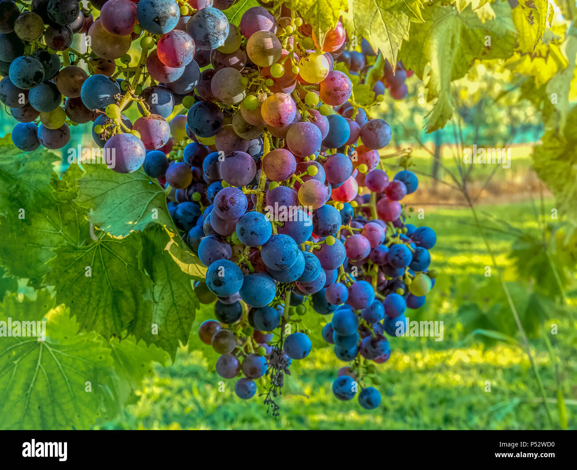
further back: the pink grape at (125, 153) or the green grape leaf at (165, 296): The green grape leaf.
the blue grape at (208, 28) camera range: 26.9 cm.
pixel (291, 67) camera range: 28.4 cm.
